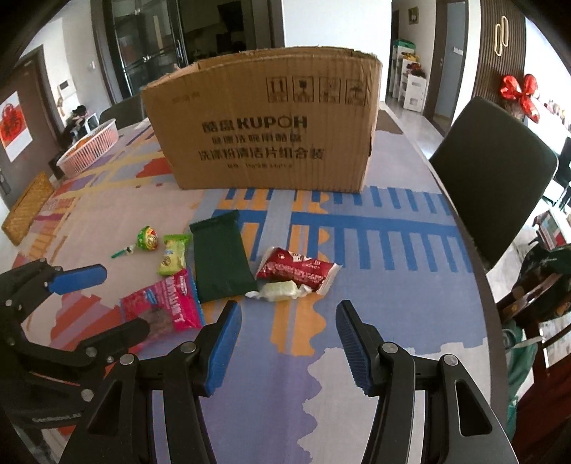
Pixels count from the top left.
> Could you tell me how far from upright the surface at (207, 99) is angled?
About 3 degrees
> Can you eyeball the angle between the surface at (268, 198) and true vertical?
About 90 degrees
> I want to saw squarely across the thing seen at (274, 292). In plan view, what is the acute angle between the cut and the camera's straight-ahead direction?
About 5 degrees
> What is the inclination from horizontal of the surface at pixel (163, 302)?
About 9 degrees
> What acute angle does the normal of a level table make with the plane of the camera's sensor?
About 50 degrees
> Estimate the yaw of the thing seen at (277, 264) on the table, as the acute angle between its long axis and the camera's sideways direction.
About 19 degrees
